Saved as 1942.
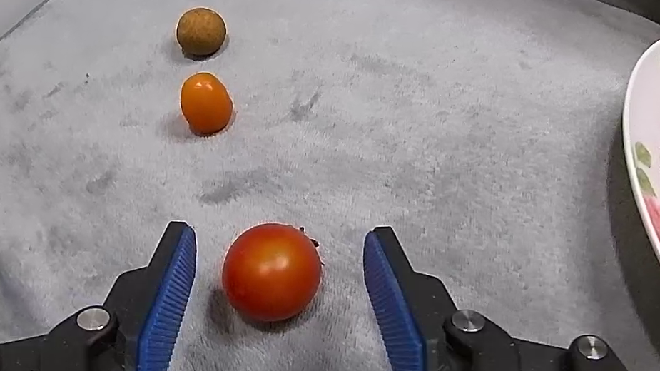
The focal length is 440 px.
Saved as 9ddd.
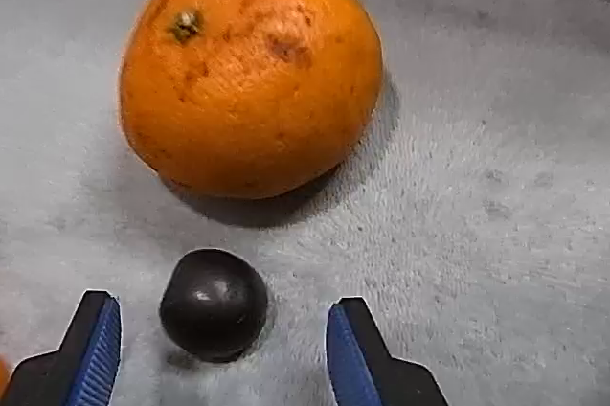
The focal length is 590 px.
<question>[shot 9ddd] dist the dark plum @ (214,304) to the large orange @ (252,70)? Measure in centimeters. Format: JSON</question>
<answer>{"estimate_cm": 5.5}</answer>
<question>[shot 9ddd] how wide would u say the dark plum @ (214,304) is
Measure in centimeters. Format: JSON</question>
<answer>{"estimate_cm": 2.5}</answer>
